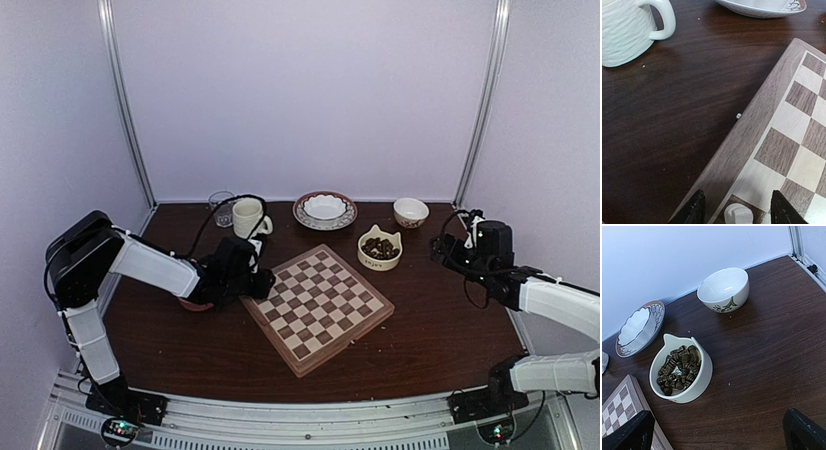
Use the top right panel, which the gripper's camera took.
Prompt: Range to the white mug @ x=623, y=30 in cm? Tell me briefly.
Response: It's roughly 12.6 cm from the lens.

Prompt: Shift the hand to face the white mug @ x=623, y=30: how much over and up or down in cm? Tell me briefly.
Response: Move 13.0 cm left and 12.3 cm up.

